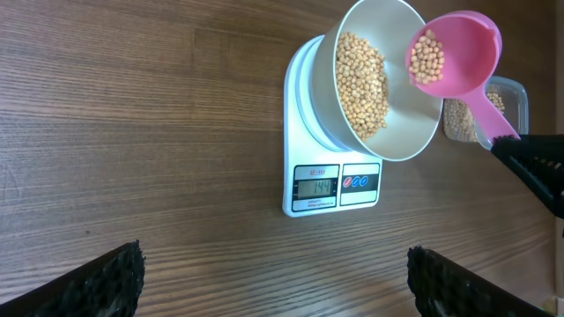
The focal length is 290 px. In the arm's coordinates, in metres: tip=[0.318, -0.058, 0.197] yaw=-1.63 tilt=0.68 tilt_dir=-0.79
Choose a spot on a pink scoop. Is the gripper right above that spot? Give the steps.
Pink scoop: pixel (464, 30)
Going straight down, the gripper lands at: (179, 198)
Error right in the picture ≈ 0.199 m
Error up in the picture ≈ 0.148 m
Picture right, in the arm's axes = (cos(yaw), sin(yaw)) = (cos(-1.63), sin(-1.63)) = (-0.059, -0.998)
Picture up, in the arm's axes = (-sin(yaw), cos(yaw)) = (0.998, -0.059)
Move = error right × picture right + error up × picture up = 0.199 × (-0.059, -0.998) + 0.148 × (0.998, -0.059) = (0.136, -0.207) m
Target = tip + move = (0.318, -0.058) + (0.136, -0.207) = (0.454, -0.265) m
Length of the move = √(0.136² + (-0.207)²) = 0.248 m
Lined up (within 0.02 m)? 0.248 ≥ 0.02, so no
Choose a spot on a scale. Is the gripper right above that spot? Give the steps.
Scale: pixel (331, 174)
Going straight down, the gripper lands at: (179, 198)
Error right in the picture ≈ 0.176 m
Error up in the picture ≈ 0.023 m
Picture right, in the arm's axes = (cos(yaw), sin(yaw)) = (cos(-1.63), sin(-1.63)) = (-0.059, -0.998)
Picture up, in the arm's axes = (-sin(yaw), cos(yaw)) = (0.998, -0.059)
Move = error right × picture right + error up × picture up = 0.176 × (-0.059, -0.998) + 0.023 × (0.998, -0.059) = (0.013, -0.177) m
Target = tip + move = (0.318, -0.058) + (0.013, -0.177) = (0.331, -0.235) m
Length of the move = √(0.013² + (-0.177)²) = 0.177 m
Lined up (within 0.02 m)? 0.177 ≥ 0.02, so no
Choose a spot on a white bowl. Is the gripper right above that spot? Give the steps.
White bowl: pixel (384, 21)
Going straight down, the gripper lands at: (179, 198)
Error right in the picture ≈ 0.202 m
Error up in the picture ≈ 0.196 m
Picture right, in the arm's axes = (cos(yaw), sin(yaw)) = (cos(-1.63), sin(-1.63)) = (-0.059, -0.998)
Picture up, in the arm's axes = (-sin(yaw), cos(yaw)) = (0.998, -0.059)
Move = error right × picture right + error up × picture up = 0.202 × (-0.059, -0.998) + 0.196 × (0.998, -0.059) = (0.184, -0.213) m
Target = tip + move = (0.318, -0.058) + (0.184, -0.213) = (0.502, -0.271) m
Length of the move = √(0.184² + (-0.213)²) = 0.281 m
Lined up (within 0.02 m)? 0.281 ≥ 0.02, so no
